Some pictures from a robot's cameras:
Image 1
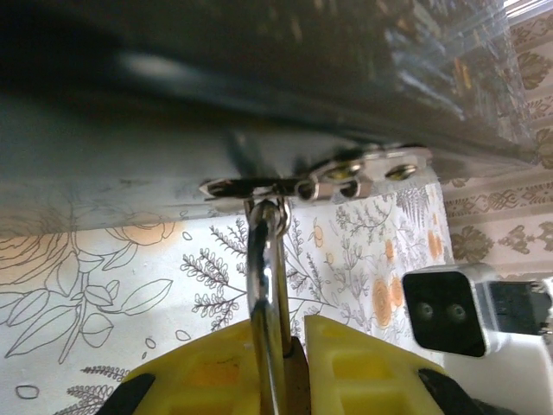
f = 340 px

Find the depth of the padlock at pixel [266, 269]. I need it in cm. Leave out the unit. 6.6
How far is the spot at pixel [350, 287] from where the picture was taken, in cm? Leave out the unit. 23.8
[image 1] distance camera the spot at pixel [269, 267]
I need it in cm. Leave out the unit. 6.6
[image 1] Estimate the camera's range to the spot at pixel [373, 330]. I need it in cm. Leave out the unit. 25.6
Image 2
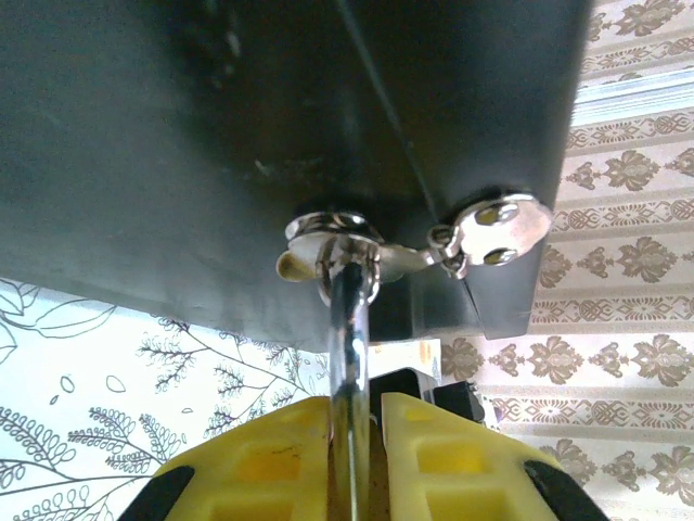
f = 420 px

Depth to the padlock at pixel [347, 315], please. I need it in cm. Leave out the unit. 6.9
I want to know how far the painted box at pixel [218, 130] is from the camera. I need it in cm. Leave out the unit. 5.3
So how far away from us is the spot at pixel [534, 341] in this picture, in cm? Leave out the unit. 62.5
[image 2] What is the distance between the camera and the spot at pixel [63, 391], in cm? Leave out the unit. 9.6
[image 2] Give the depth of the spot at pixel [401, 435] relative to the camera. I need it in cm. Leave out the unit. 7.2
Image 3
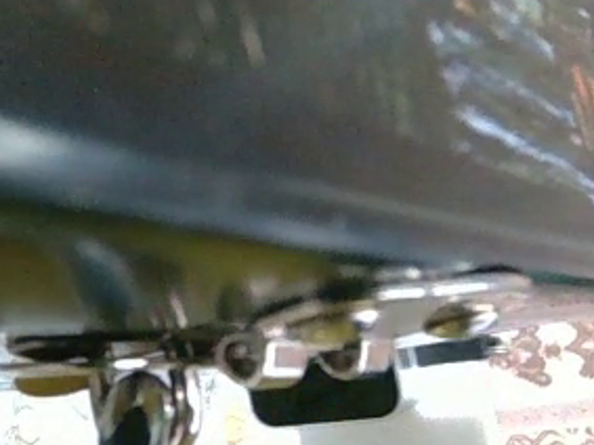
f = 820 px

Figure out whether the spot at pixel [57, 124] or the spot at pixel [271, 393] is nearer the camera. spot at pixel [57, 124]
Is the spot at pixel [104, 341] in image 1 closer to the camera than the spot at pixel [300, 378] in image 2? yep
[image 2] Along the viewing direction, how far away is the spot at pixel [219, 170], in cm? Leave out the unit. 6.1
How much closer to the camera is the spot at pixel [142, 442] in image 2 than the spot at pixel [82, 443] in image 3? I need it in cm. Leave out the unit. 9.1
